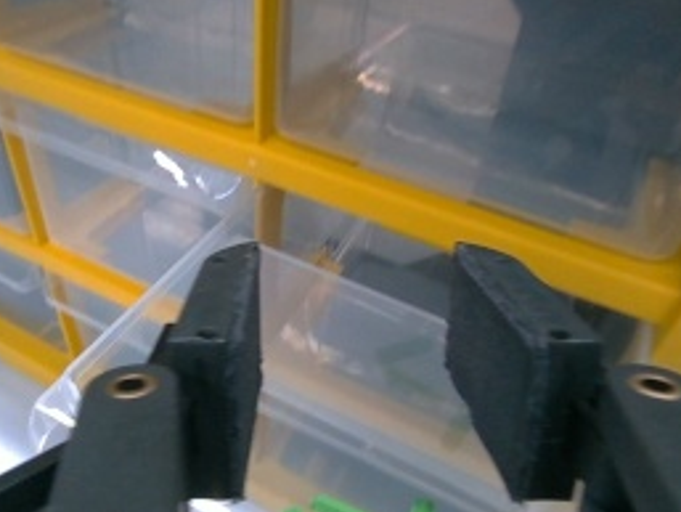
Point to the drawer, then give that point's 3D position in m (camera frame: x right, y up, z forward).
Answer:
[329,465], at (-0.006, -0.103, 0.283)

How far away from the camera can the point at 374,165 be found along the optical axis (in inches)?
6.43

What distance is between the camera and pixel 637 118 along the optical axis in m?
0.13

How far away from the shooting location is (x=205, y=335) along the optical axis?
76mm

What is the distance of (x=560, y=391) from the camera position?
0.08 meters

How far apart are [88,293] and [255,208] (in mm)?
125

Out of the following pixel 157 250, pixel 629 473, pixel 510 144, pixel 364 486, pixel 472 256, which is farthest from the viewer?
pixel 364 486

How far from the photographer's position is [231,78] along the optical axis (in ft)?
0.56

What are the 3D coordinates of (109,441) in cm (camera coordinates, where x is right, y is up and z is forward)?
(-2.5, -2.0, 6.0)

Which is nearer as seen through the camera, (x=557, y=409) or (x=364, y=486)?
(x=557, y=409)

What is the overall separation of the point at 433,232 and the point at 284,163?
0.157 ft

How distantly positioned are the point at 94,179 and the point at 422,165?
137 mm

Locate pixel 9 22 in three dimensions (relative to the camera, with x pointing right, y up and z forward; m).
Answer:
(-0.117, 0.082, 0.195)

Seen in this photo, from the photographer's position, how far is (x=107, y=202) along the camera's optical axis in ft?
0.75

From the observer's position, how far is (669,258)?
0.14 metres

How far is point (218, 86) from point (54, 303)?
0.543ft

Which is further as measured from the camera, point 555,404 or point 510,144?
point 510,144

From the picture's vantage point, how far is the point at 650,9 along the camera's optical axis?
11.5cm
